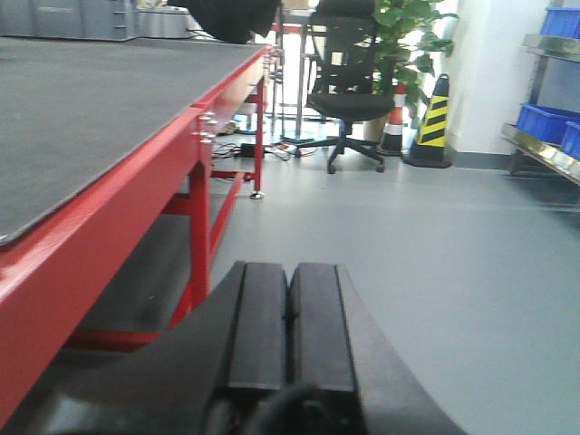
> Depth estimate for the red-framed table at column 110, row 227, please.
Somewhere near 0.43 m.
> the depth at point column 362, row 177?
It's 2.87 m away.
> At what distance from the camera does point column 430, row 331 appear?
About 1.51 m.
> Check if point column 341, row 169 is closer to camera than point column 562, row 320.
No.
> camera to point column 247, row 241 longer than camera to point column 93, row 229?
Yes.
